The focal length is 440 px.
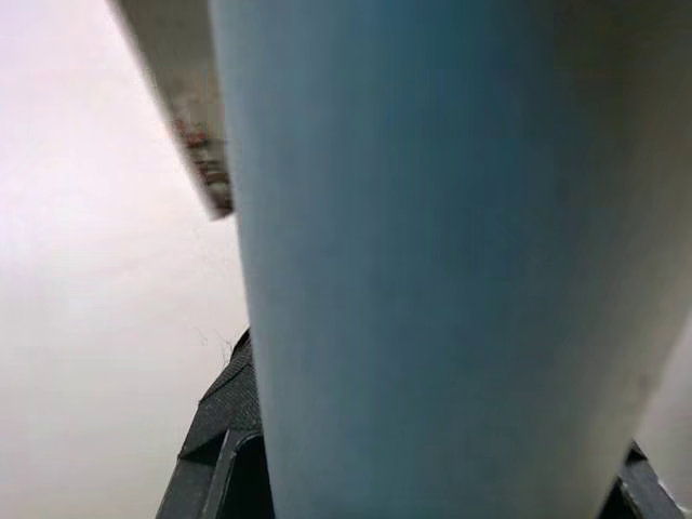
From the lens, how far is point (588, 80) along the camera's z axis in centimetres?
3.9

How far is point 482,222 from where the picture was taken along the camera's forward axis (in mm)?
42

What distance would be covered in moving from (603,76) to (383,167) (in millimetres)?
21

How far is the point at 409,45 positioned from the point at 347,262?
0.071 ft

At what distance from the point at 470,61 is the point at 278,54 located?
17 millimetres

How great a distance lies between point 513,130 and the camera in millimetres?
39

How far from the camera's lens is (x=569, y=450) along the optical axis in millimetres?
57

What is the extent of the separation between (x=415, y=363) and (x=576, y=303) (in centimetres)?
1.9

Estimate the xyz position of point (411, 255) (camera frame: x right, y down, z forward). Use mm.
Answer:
(7, 0, 45)

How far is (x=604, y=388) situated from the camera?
0.053 m

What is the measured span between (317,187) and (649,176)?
0.033 m

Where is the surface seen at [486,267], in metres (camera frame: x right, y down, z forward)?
(0.014, 0.001, 0.043)

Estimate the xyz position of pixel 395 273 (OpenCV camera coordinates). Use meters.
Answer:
(0.005, 0.002, 0.046)

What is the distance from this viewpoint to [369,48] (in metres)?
0.038

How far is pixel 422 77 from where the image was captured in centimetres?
3.9

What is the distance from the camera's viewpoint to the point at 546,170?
0.133ft

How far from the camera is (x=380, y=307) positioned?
0.159 feet

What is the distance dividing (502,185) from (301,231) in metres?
0.021
